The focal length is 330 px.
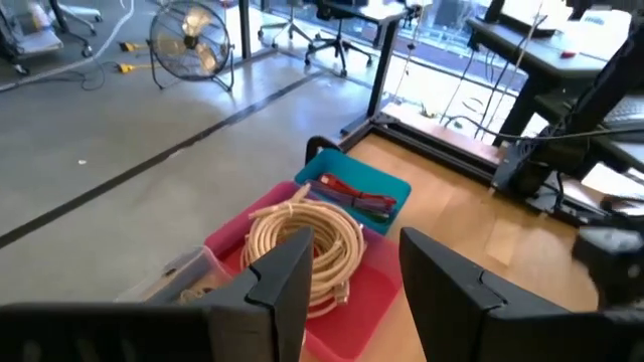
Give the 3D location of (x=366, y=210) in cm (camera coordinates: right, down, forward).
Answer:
(7.4, 4.7, 58.3)

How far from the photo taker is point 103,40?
9.768 feet

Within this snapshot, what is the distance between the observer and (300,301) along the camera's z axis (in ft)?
0.268

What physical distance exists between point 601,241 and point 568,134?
0.349 metres

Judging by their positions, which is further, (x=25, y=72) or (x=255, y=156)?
(x=25, y=72)

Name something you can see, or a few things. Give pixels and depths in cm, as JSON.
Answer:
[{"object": "blue bin", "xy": [397, 189], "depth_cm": 58.9}]

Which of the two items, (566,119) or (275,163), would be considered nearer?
(566,119)

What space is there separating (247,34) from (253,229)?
9.681 ft

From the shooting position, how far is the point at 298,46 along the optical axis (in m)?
3.423

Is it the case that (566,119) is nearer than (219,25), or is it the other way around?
(566,119)

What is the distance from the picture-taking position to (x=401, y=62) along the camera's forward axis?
3.225 meters

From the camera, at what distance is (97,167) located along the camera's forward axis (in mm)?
1810

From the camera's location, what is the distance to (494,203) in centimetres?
67.9

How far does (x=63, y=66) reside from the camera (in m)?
2.531

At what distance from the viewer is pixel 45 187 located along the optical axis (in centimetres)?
166.5

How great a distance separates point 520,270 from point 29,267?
1758 millimetres

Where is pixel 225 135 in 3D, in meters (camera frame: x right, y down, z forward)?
(-0.658, -0.325, 2.161)

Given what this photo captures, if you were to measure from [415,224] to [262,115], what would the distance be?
6.531 feet
